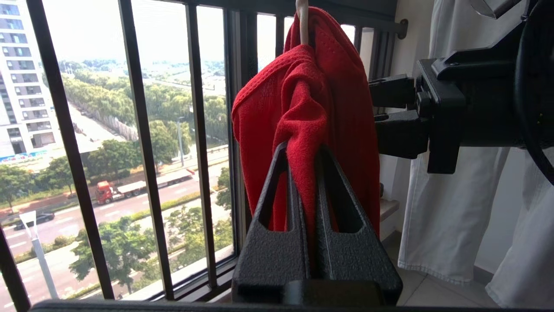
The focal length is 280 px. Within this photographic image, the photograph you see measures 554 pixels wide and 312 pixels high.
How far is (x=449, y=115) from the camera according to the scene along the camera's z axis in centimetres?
19.2

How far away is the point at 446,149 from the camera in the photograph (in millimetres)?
204

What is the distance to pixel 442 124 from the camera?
7.71 inches

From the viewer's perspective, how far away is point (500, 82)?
195 mm

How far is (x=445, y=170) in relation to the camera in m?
0.213

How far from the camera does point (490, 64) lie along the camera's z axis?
196 mm

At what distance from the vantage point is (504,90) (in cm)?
19.4

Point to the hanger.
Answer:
(302,21)

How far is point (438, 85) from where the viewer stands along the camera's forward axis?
207 millimetres
